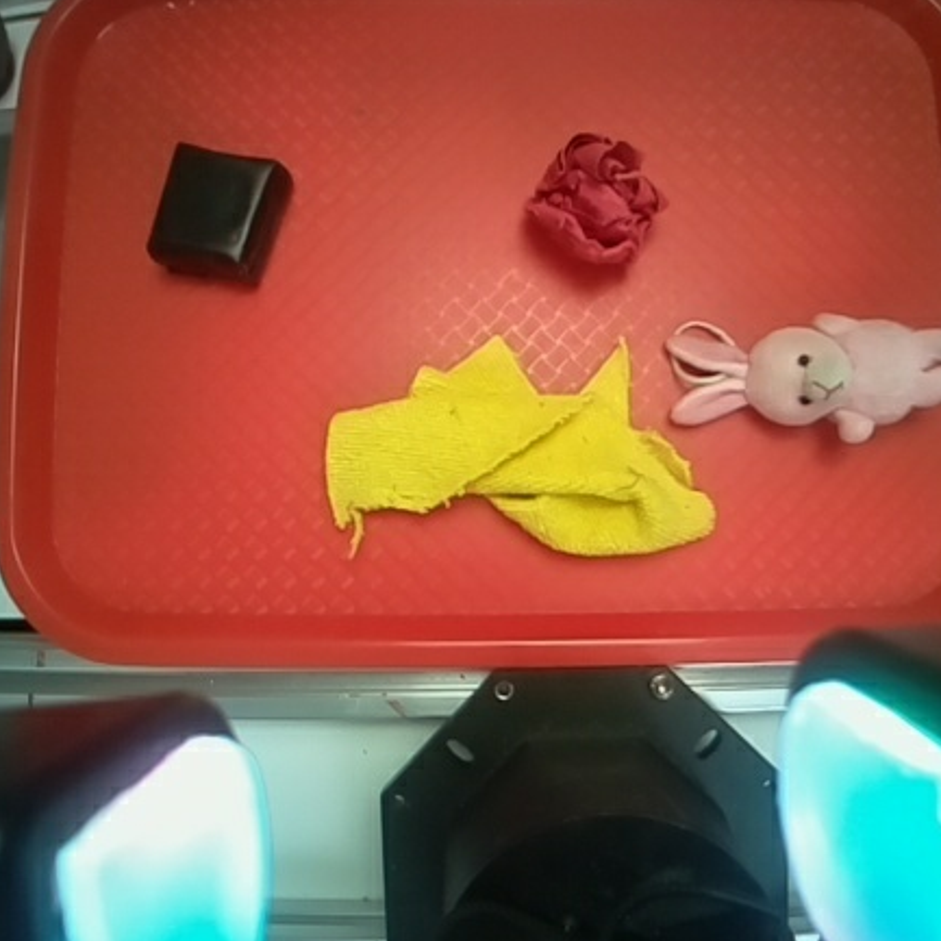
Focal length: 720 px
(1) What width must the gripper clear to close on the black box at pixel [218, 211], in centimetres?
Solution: Around 4.4 cm, I'd say.
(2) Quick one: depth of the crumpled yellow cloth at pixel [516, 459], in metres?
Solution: Estimated at 0.266 m.
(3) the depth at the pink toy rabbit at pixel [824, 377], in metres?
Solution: The pink toy rabbit at pixel [824, 377] sits about 0.261 m away.
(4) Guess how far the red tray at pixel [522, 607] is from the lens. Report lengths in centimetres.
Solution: 28.0 cm.
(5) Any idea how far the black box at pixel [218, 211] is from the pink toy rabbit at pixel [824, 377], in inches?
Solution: Around 9.2 in, point to point.
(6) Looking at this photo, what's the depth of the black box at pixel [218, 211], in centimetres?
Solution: 26.4 cm from the camera.
